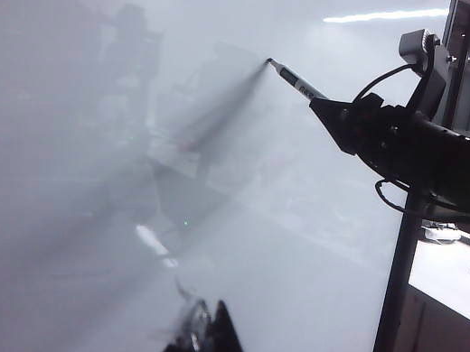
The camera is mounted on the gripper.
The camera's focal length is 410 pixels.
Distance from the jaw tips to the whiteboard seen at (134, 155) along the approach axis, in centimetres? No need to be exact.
The axial distance from the jaws to the whiteboard seen at (134, 155) is 29 cm.
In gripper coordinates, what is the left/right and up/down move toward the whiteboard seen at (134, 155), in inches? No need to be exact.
To line the gripper up with the whiteboard seen at (134, 155) in its own frame, it should move 4 in to the left and 5 in down.
